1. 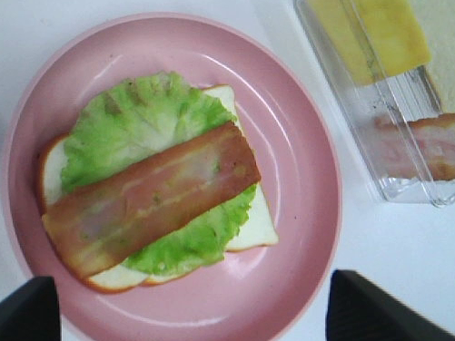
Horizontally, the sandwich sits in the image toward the left.
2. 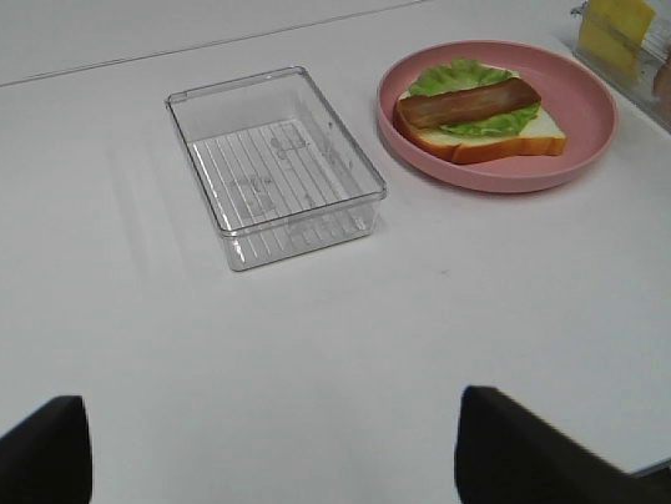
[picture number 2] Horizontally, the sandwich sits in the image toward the right.
